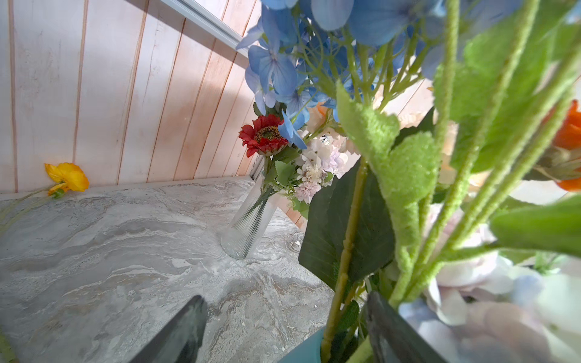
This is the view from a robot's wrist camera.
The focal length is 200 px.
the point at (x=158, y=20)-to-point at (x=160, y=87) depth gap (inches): 2.6
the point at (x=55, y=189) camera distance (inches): 14.3
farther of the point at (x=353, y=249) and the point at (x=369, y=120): point at (x=353, y=249)
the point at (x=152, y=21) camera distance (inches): 14.4
